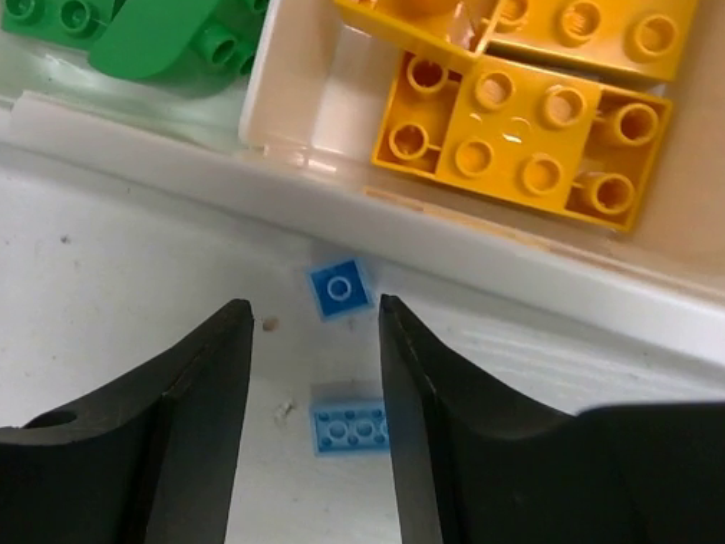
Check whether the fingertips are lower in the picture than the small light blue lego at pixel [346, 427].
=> no
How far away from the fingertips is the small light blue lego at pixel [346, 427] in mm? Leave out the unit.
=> 41
